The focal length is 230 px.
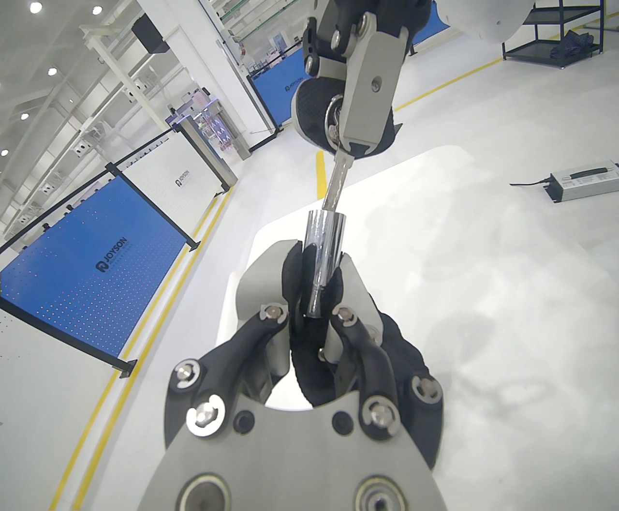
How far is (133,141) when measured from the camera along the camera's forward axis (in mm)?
4694

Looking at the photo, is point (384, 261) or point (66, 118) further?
point (66, 118)

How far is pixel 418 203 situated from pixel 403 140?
1.954m

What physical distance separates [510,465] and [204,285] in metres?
2.133

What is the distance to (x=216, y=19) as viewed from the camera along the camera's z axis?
3.576m

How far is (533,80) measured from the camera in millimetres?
1625

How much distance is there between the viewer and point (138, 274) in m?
2.131

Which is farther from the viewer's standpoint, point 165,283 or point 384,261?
point 165,283

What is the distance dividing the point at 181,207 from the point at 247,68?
3.521 metres

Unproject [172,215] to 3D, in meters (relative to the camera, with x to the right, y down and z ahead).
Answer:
(-1.481, -0.529, 2.736)

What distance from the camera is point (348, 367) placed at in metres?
0.077

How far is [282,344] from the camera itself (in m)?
0.084

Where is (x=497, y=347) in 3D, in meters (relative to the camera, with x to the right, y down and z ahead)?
(0.232, 0.101, 0.253)

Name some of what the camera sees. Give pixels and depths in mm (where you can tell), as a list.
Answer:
- key blade [338, 187]
- chrome lock cylinder [323, 251]: 107 mm

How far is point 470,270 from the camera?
0.328 meters

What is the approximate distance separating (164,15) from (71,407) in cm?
537.3

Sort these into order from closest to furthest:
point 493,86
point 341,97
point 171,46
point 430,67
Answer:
point 341,97
point 493,86
point 430,67
point 171,46

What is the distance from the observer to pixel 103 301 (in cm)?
178.8
